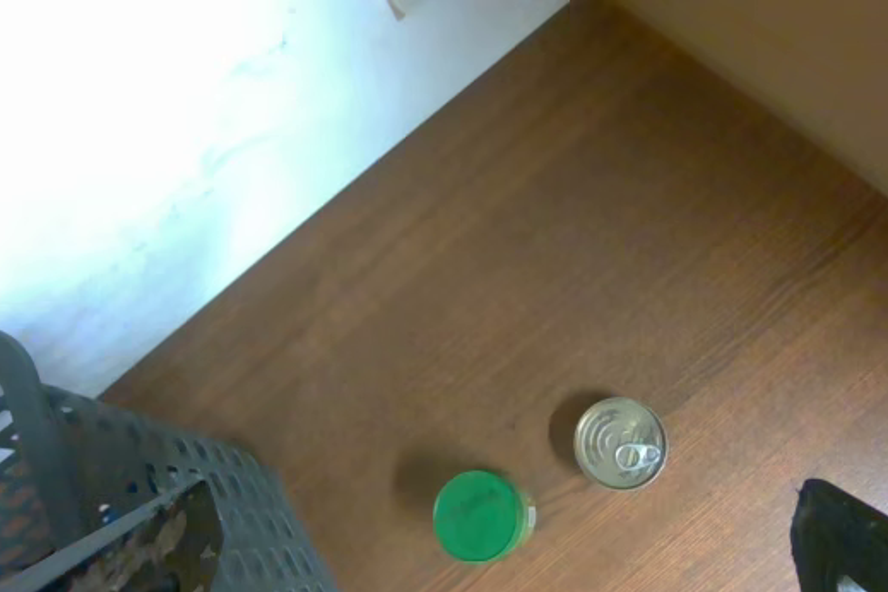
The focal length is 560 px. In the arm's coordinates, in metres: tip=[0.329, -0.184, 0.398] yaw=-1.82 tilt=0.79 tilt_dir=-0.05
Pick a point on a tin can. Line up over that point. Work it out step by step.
Tin can: pixel (620, 428)
Spot straight below the gripper: (607, 503)
Gap right in the image ≈ 0.015 m
Gap up in the image ≈ 0.059 m
Image right, in the arm's axes = (cos(yaw), sin(yaw)) = (cos(-1.82), sin(-1.82)) = (-0.247, -0.969)
Image up, in the arm's axes = (-sin(yaw), cos(yaw)) = (0.969, -0.247)
Move = gap right * image right + gap up * image up = 0.015 * (-0.247, -0.969) + 0.059 * (0.969, -0.247) = (0.053, -0.029) m
Goal = tip + move = (0.329, -0.184) + (0.053, -0.029) = (0.382, -0.213) m
Length of the move = sqrt(0.053^2 + (-0.029)^2) = 0.060 m
Lined up before the move (within 0.02 m)? 0.060 >= 0.02, so no
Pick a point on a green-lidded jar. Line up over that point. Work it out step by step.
Green-lidded jar: pixel (483, 514)
Spot straight below the gripper: (607, 503)
Gap right in the image ≈ -0.088 m
Gap up in the image ≈ -0.008 m
Image right, in the arm's axes = (cos(yaw), sin(yaw)) = (cos(-1.82), sin(-1.82)) = (-0.247, -0.969)
Image up, in the arm's axes = (-sin(yaw), cos(yaw)) = (0.969, -0.247)
Move = gap right * image right + gap up * image up = -0.088 * (-0.247, -0.969) + (-0.008) * (0.969, -0.247) = (0.014, 0.087) m
Goal = tip + move = (0.329, -0.184) + (0.014, 0.087) = (0.343, -0.097) m
Length of the move = sqrt(0.014^2 + 0.087^2) = 0.088 m
Lined up before the move (within 0.02 m)? 0.088 >= 0.02, so no
